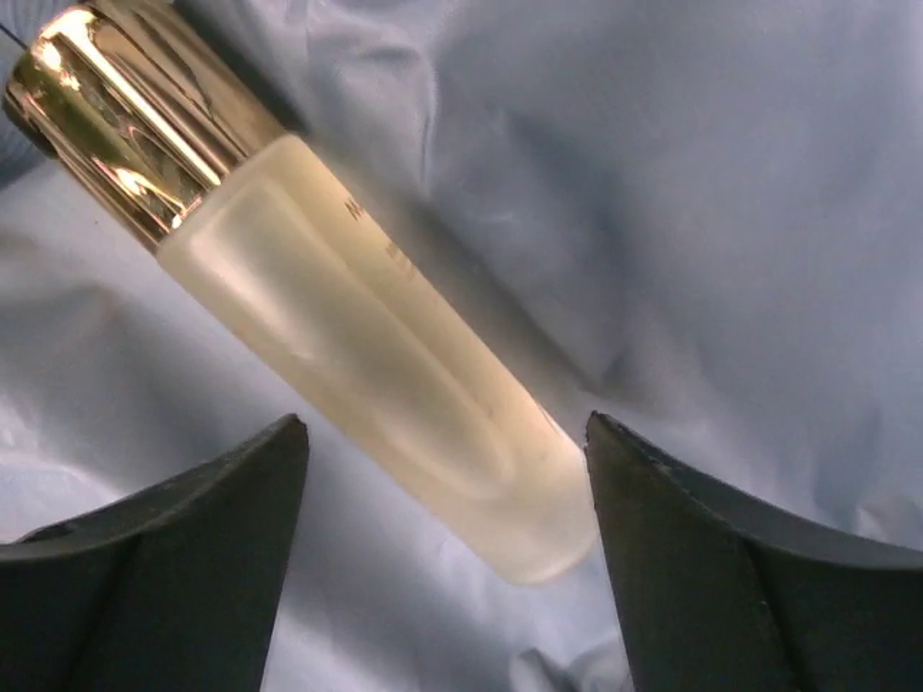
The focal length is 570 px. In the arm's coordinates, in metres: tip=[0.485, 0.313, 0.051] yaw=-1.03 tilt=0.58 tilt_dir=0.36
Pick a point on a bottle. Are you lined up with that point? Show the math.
Bottle: at (391, 375)
Where the gripper would land: (447, 427)
Gap right in the picture ~ -0.014 m
Gap up in the picture ~ 0.020 m
Picture right, in the arm's axes = (cos(yaw), sin(yaw)) = (cos(-1.03), sin(-1.03)) = (0.515, -0.857)
Picture up, in the arm's axes = (-sin(yaw), cos(yaw)) = (0.857, 0.515)
Move = gap right * picture right + gap up * picture up = -0.014 * (0.515, -0.857) + 0.020 * (0.857, 0.515) = (0.010, 0.022) m
Target = tip + move = (0.485, 0.313) + (0.010, 0.022) = (0.495, 0.335) m
Length of the move = sqrt(0.010**2 + 0.022**2) = 0.024 m
Lined up (within 0.02 m)? 0.024 >= 0.02, so no
